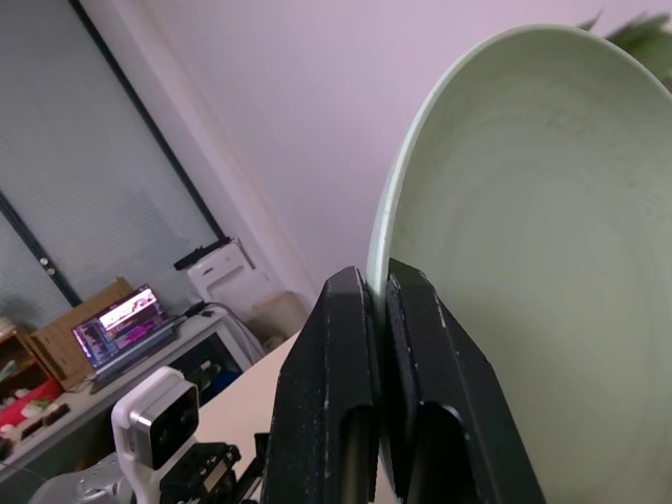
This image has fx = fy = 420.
The surface at (440, 255) and the surface at (641, 68): which one is nearer to the camera? Answer: The surface at (440, 255).
The surface at (488, 389) and the surface at (599, 141): which one is nearer to the camera? Answer: The surface at (488, 389).
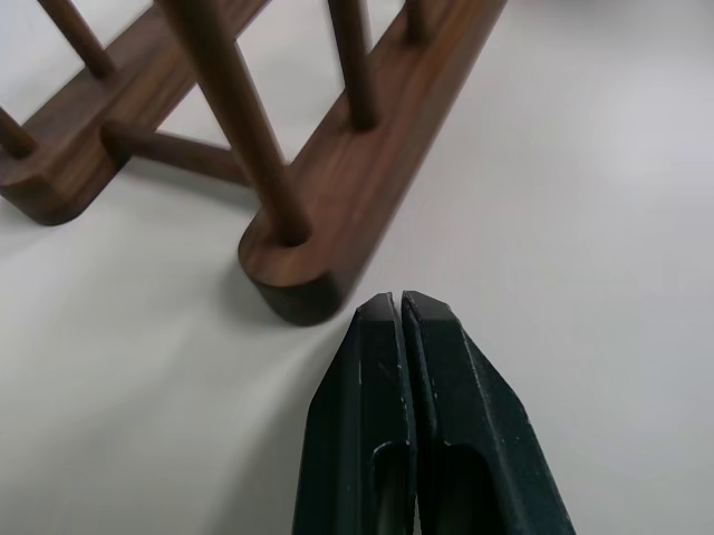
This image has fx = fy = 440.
The surface at (26, 188) and the surface at (312, 255): which one is nearer to the camera? Answer: The surface at (312, 255).
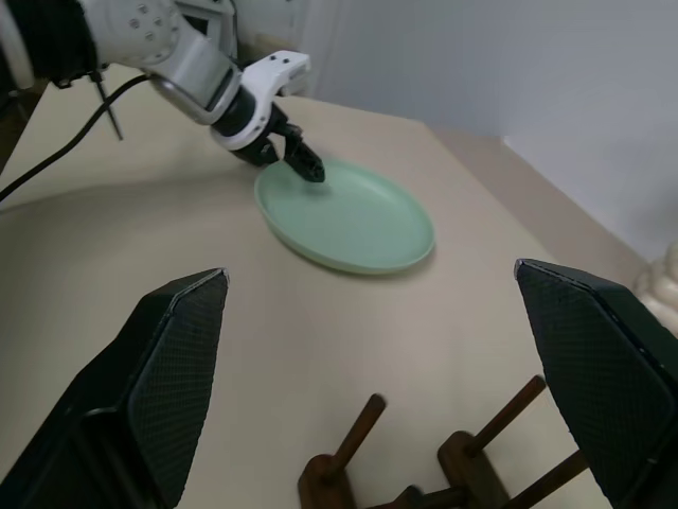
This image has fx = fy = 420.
The surface at (461, 489) and the surface at (166, 169): which one is nearer to the camera? Answer: The surface at (461, 489).
